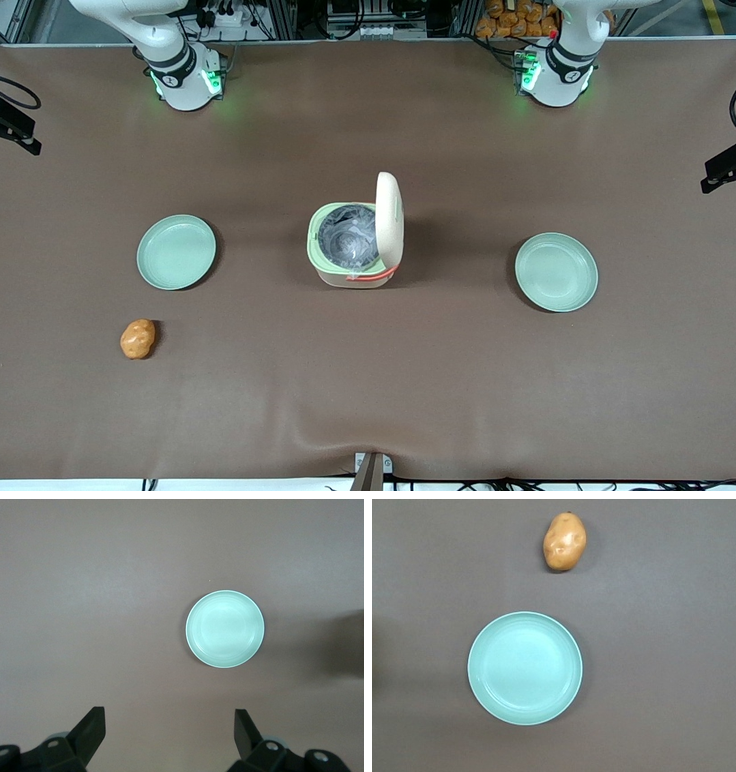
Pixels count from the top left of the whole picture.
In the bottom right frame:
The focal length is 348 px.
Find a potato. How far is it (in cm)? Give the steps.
Pixel: (564, 540)
Edge pixels: (551, 568), (577, 517)
Apparent size = √((577 − 551)² + (568 − 517)²) = 57 px
True size ≈ 9.0 cm
Distance from the camera = focal length × true size / apparent size = 348 × 9.0 / 57 = 54.9 cm
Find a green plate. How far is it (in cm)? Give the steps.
Pixel: (526, 669)
Edge pixels: (467, 668), (582, 668)
Apparent size = 582 − 467 = 115 px
True size ≈ 19.9 cm
Distance from the camera = focal length × true size / apparent size = 348 × 19.9 / 115 = 60.2 cm
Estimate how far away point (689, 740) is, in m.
0.639
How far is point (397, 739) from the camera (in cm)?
63.9
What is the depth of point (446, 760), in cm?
64.4
